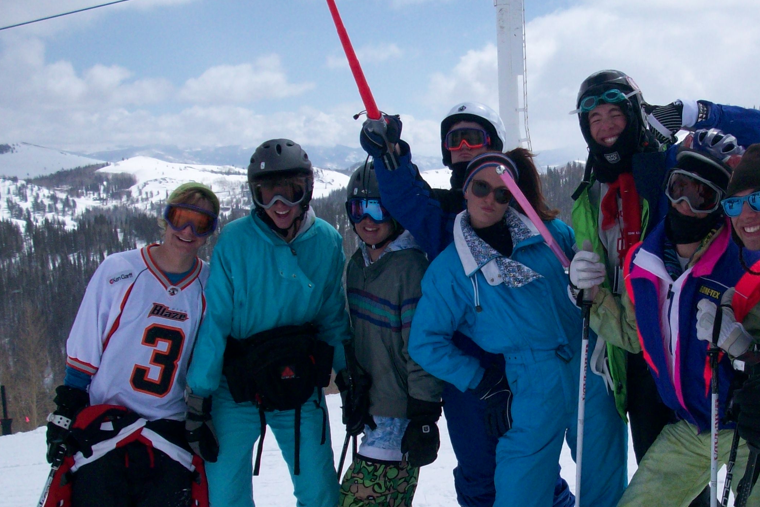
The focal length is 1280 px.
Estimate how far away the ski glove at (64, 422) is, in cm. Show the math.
Edge pixels: (77, 387), (54, 465)
Physical span: about 27.0 cm
Span in pixels = sqrt((77 - 54)^2 + (465 - 387)^2) = 81 px
Depth = focal length * physical span / span in pixels = 1280 * 27.0 / 81 = 426.7 cm
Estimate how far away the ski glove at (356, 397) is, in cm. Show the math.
Edge pixels: (345, 368), (359, 434)
Physical span: about 24.3 cm
Span in pixels = sqrt((359 - 345)^2 + (434 - 368)^2) = 67 px
Depth = focal length * physical span / span in pixels = 1280 * 24.3 / 67 = 464.2 cm
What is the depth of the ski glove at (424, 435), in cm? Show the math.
Edge pixels: (426, 401), (417, 466)
Physical span: about 22.7 cm
Span in pixels = sqrt((426 - 417)^2 + (466 - 401)^2) = 66 px
Depth = focal length * physical span / span in pixels = 1280 * 22.7 / 66 = 440.2 cm
